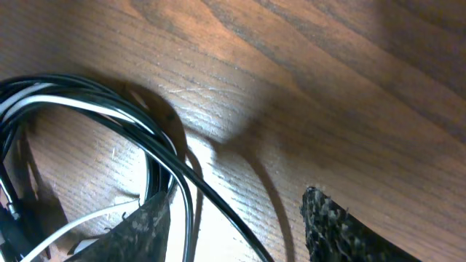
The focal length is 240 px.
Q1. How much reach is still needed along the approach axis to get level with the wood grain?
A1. 3.9 centimeters

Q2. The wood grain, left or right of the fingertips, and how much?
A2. Right by 3.8 centimeters

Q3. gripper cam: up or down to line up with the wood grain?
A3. Up

